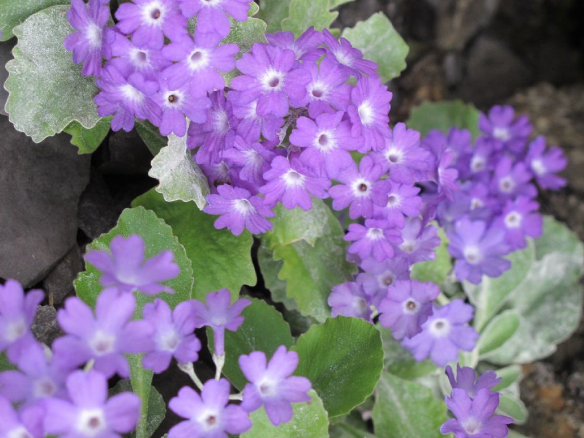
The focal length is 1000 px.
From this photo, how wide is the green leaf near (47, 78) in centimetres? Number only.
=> 2.7
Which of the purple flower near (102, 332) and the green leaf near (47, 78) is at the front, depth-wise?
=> purple flower
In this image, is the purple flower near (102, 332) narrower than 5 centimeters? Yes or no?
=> Yes
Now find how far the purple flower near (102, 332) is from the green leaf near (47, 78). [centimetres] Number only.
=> 10.0
